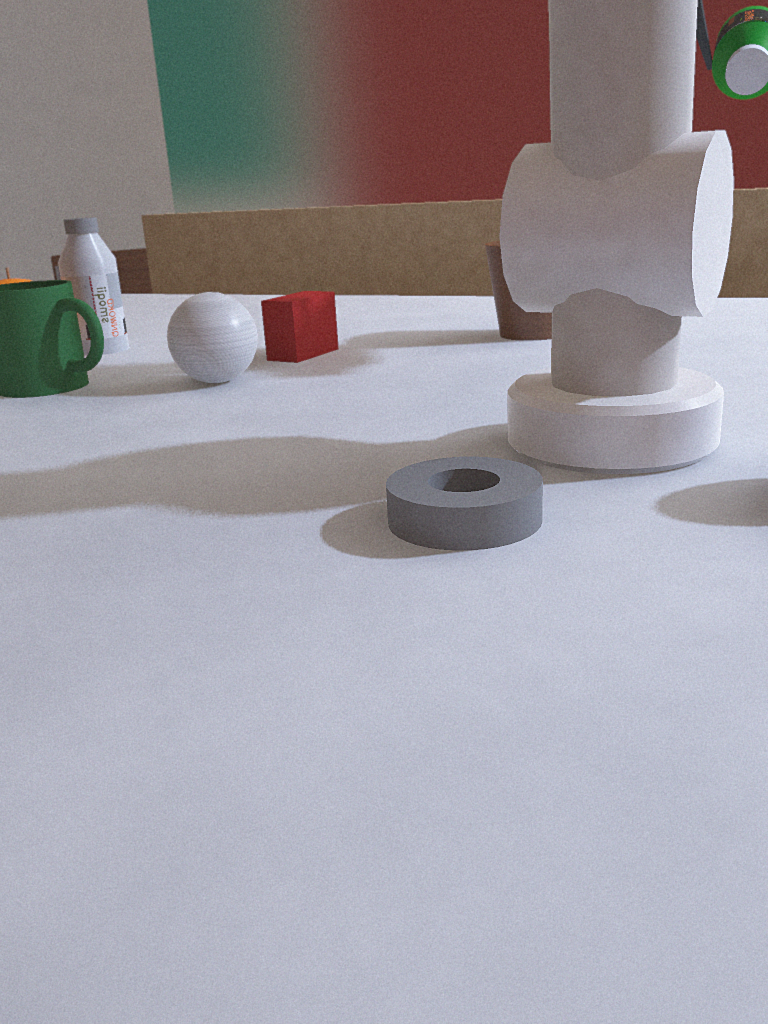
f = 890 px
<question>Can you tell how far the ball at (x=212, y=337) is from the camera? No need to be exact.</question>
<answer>It's roughly 66 cm from the lens.</answer>
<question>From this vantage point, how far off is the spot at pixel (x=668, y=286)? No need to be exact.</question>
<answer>Close to 42 cm.</answer>
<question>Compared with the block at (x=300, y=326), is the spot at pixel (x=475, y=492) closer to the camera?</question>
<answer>yes</answer>
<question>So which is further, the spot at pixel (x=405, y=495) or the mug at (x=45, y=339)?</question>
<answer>The mug at (x=45, y=339) is more distant.</answer>
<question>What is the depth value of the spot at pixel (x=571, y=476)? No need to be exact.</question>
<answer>45 cm.</answer>
